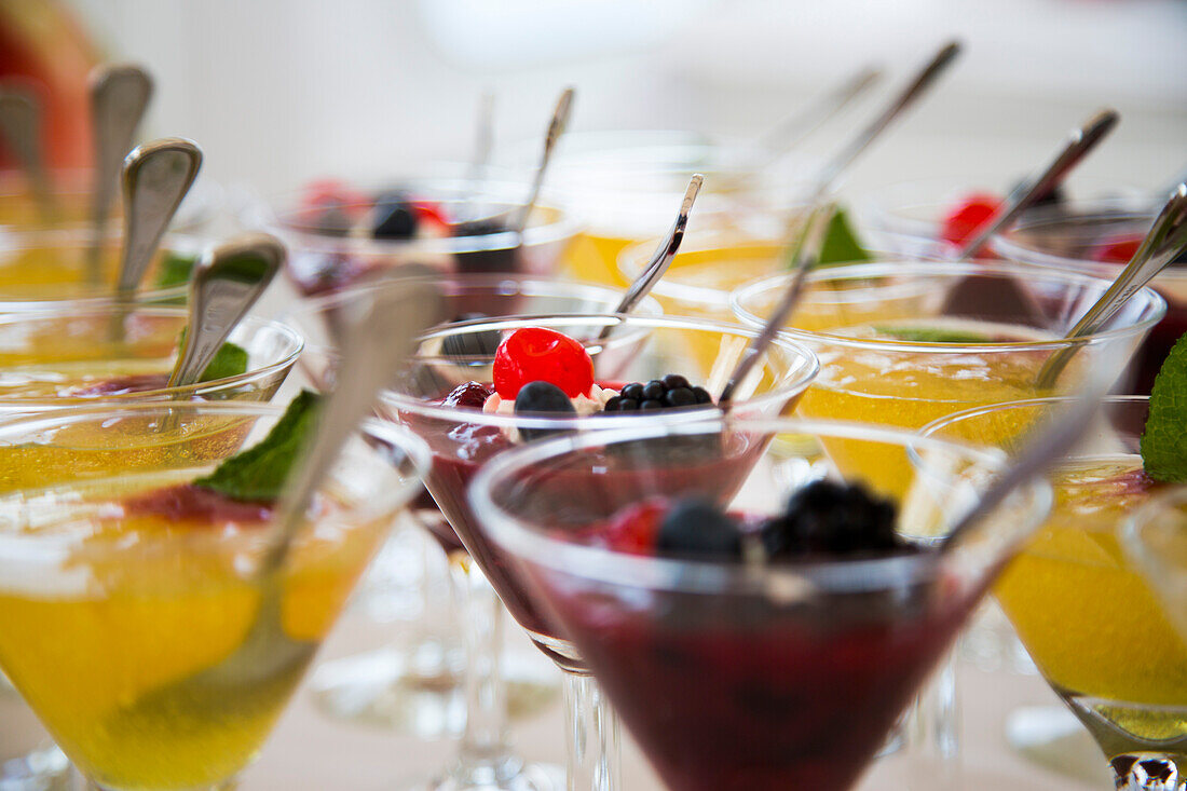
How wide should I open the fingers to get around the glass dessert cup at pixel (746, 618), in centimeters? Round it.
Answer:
About 9 cm.
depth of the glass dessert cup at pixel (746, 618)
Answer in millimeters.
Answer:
About 316 mm.
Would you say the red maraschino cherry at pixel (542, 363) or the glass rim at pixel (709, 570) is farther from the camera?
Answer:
The red maraschino cherry.
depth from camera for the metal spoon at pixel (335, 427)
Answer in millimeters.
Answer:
About 350 mm.
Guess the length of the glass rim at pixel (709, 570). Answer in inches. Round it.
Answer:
About 4 in.
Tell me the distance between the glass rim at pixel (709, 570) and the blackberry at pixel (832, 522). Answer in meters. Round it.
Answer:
About 0.03 m.
